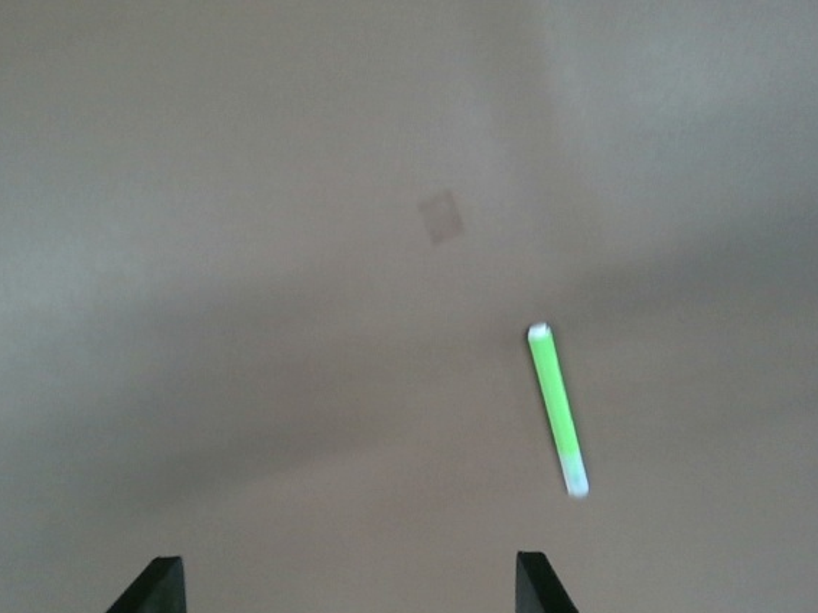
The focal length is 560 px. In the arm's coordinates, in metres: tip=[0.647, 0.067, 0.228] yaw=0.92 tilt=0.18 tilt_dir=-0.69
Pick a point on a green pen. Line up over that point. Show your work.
Green pen: at (543, 346)
Going straight down, the gripper lands at: (374, 351)
Gap right in the picture ≈ 0.115 m
Gap up in the picture ≈ 0.002 m
Picture right, in the arm's axes = (cos(yaw), sin(yaw)) = (cos(0.92), sin(0.92)) = (0.606, 0.796)
Picture up, in the arm's axes = (-sin(yaw), cos(yaw)) = (-0.796, 0.606)
Move = gap right × picture right + gap up × picture up = 0.115 × (0.606, 0.796) + 0.002 × (-0.796, 0.606) = (0.068, 0.093) m
Goal = tip + move = (0.647, 0.067) + (0.068, 0.093) = (0.715, 0.160) m
Distance to move = √(0.068² + 0.093²) = 0.115 m
Lined up before the move (within 0.02 m)? 0.115 ≥ 0.02, so no
